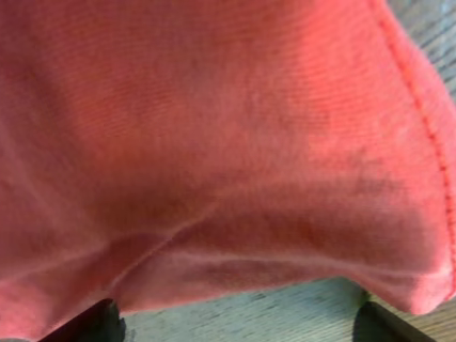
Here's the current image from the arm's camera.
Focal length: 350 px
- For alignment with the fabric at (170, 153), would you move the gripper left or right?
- left
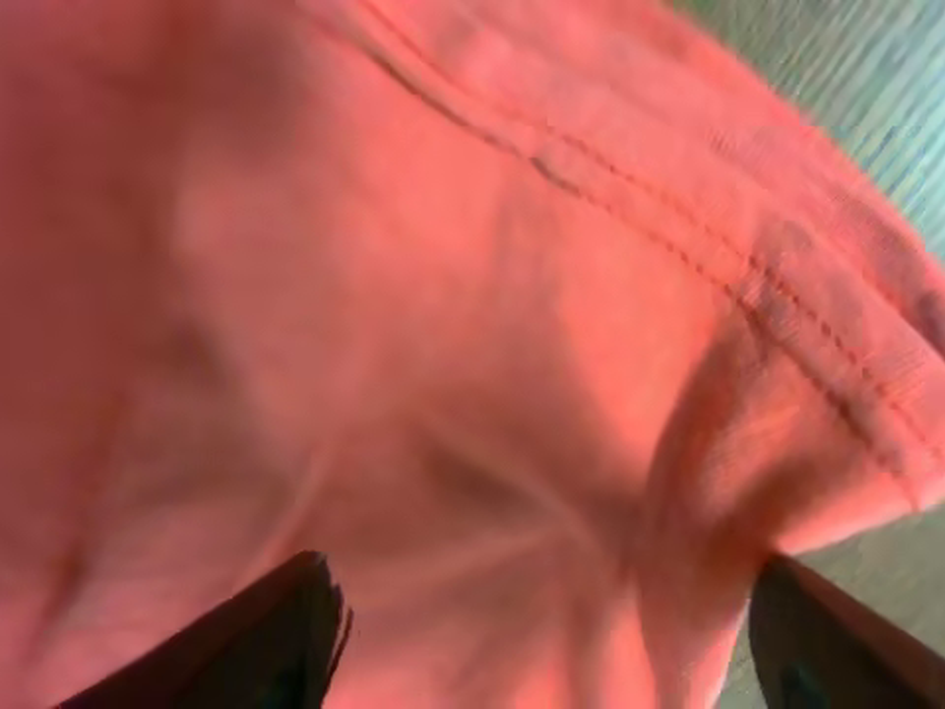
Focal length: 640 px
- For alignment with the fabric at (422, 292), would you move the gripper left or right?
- left
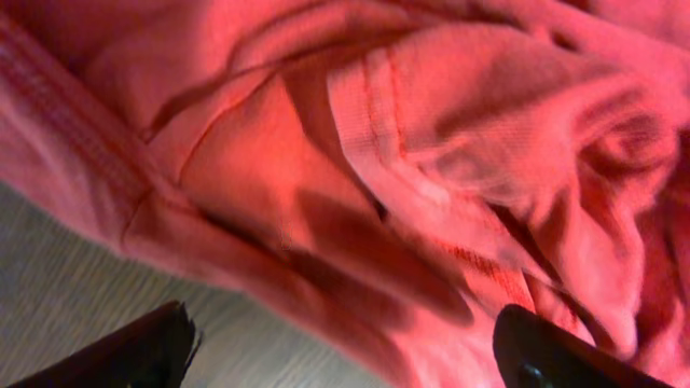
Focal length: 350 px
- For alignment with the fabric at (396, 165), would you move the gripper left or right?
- right
